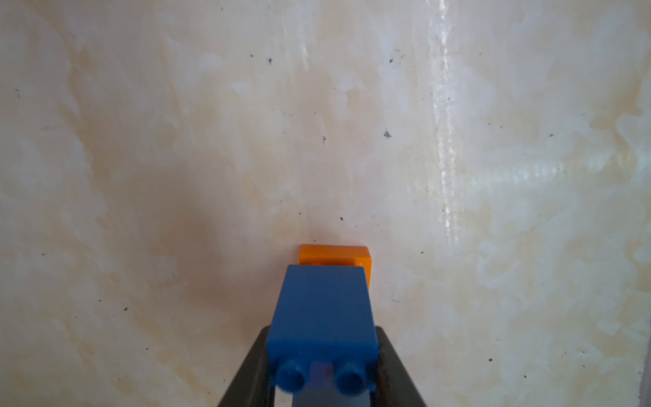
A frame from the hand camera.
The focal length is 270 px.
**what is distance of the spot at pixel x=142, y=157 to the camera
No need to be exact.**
~11 centimeters

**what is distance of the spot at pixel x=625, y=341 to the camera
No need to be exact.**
~15 centimeters

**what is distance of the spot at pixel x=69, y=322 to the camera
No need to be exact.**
~14 centimeters

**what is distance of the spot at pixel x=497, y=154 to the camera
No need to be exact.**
~12 centimeters

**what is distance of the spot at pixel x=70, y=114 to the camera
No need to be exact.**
~11 centimeters

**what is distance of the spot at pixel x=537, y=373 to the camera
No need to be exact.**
~16 centimeters

